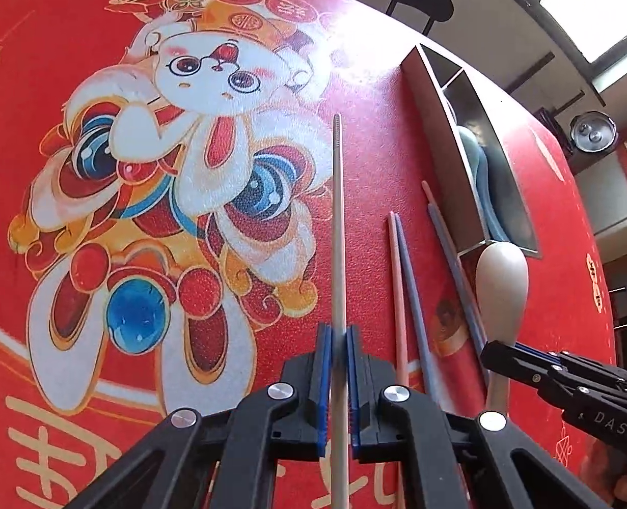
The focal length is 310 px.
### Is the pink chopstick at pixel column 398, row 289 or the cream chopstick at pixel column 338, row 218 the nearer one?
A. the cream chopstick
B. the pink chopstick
A

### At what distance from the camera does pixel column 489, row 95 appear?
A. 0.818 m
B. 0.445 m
B

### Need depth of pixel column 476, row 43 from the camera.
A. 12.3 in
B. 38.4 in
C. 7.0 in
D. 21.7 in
B

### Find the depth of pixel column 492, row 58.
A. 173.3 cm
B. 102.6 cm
B

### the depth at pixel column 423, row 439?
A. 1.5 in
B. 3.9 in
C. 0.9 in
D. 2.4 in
D

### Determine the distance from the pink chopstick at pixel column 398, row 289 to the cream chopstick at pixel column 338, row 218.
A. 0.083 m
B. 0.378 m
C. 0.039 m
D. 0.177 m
A

